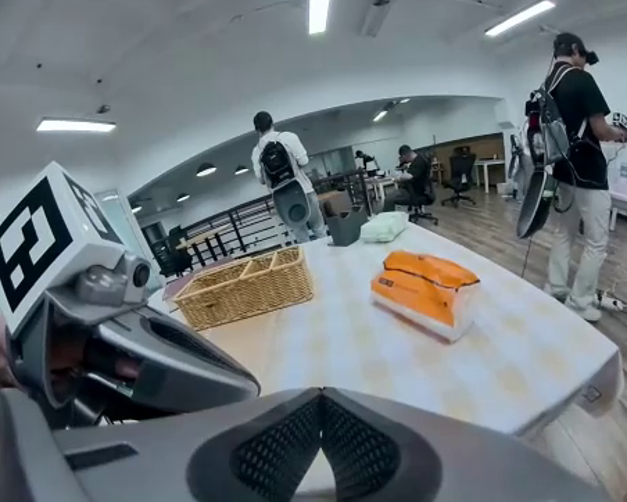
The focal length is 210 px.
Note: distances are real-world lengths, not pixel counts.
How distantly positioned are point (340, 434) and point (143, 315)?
149mm

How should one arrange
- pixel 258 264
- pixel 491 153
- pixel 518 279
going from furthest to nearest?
pixel 491 153, pixel 258 264, pixel 518 279

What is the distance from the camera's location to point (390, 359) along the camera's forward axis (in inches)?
8.95

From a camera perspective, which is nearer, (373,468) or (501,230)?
(373,468)

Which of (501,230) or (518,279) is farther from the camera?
(501,230)

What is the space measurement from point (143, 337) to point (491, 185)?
5.98 metres

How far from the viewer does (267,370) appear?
0.27 m

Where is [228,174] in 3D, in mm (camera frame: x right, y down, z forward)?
(-1972, -1822, 4713)

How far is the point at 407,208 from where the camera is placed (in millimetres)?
3221

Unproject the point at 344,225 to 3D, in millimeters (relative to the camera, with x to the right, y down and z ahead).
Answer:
(100, -85, 679)

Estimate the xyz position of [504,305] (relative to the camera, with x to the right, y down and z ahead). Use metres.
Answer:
(0.289, 0.073, 0.240)

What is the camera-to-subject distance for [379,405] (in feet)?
0.24

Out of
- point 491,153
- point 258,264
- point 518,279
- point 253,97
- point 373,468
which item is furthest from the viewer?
point 491,153

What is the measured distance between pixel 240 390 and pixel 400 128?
6288 mm

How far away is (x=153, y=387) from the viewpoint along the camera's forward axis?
3.00 inches

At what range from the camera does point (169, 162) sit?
11.533 ft

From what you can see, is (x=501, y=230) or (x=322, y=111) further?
(x=322, y=111)

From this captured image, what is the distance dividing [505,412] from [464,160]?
429.6 centimetres

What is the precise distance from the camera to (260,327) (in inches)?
14.92

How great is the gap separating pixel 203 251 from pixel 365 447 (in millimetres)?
4064

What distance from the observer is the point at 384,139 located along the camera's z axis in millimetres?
5039

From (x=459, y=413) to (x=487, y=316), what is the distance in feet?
0.53

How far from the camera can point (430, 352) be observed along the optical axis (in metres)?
0.22
